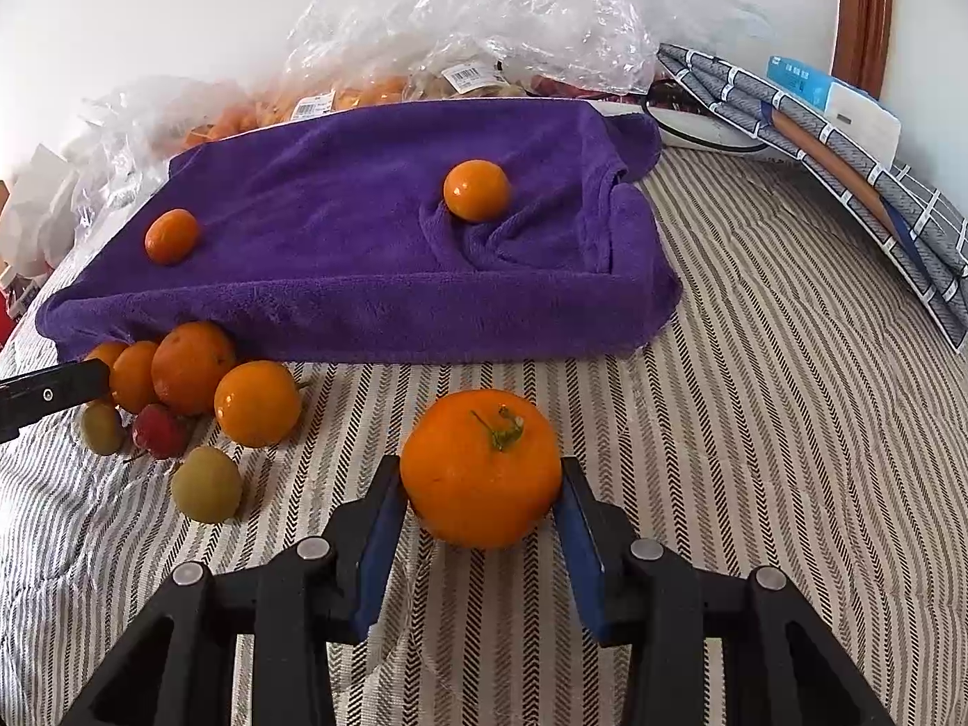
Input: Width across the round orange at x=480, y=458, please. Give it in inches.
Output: Side to side, the width of the round orange at x=480, y=458 is about 1.5 inches.
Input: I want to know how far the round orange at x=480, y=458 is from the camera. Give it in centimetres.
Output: Measured from the camera, the round orange at x=480, y=458 is 9.8 centimetres away.
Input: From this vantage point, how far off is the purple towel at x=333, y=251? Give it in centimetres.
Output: The camera sees the purple towel at x=333, y=251 at a depth of 21.5 centimetres.
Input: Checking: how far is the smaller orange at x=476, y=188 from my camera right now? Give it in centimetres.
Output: From where the picture was taken, the smaller orange at x=476, y=188 is about 20.0 centimetres away.
